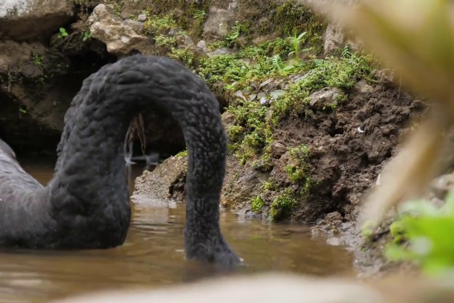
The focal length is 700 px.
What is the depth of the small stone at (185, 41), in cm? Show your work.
Edges: (175, 41), (193, 41)
Physical size ~ 21.9 cm
Size in pixels = 193 - 175 = 18 px
Depth = focal length * physical size / size in pixels = 700 * 21.9 / 18 = 851.7 cm
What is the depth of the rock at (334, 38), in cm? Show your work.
Edges: (329, 23), (329, 54)
Physical size ~ 32.9 cm
Size in pixels = 54 - 23 = 31 px
Depth = focal length * physical size / size in pixels = 700 * 32.9 / 31 = 742.9 cm
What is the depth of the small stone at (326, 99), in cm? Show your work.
Edges: (309, 100), (344, 96)
Physical size ~ 33.3 cm
Size in pixels = sqrt((344 - 309)**2 + (100 - 96)**2) = 35 px
Depth = focal length * physical size / size in pixels = 700 * 33.3 / 35 = 666.0 cm
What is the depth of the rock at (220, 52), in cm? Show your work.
Edges: (206, 53), (233, 50)
Physical size ~ 32.8 cm
Size in pixels = sqrt((233 - 206)**2 + (53 - 50)**2) = 27 px
Depth = focal length * physical size / size in pixels = 700 * 32.8 / 27 = 850.4 cm
